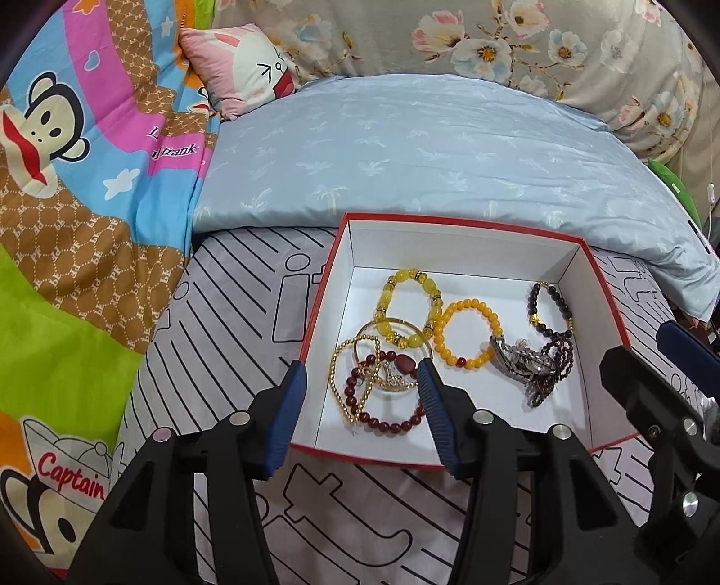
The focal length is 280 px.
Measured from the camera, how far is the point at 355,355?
202 mm

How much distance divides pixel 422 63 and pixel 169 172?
87.6 centimetres

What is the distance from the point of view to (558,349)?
0.182 m

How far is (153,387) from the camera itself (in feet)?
0.638

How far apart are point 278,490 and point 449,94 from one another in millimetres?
910

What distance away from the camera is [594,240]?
0.853 feet

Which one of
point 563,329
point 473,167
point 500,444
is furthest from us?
point 473,167

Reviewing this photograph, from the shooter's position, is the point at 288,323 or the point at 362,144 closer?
the point at 288,323

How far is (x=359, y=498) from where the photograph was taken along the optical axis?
146 millimetres

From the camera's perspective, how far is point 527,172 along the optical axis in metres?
0.332

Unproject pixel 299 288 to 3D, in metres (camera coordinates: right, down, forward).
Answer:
(-0.058, -0.004, 0.260)

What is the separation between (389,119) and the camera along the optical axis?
1.520ft

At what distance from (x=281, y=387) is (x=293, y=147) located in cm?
40.6

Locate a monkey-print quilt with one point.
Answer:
(68, 180)

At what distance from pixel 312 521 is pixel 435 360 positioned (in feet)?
0.497

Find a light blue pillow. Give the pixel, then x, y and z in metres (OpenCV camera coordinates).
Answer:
(428,149), at (0.102, -0.216, 0.369)

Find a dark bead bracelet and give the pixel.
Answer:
(549, 311)

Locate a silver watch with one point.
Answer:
(518, 365)

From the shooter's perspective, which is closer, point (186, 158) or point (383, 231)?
point (383, 231)

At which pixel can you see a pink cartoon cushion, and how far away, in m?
[243,68], 0.523 m

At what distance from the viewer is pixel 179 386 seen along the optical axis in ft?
0.645

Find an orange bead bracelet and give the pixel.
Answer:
[468,333]

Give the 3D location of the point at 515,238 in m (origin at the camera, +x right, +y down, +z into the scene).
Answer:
(0.137, -0.048, 0.214)
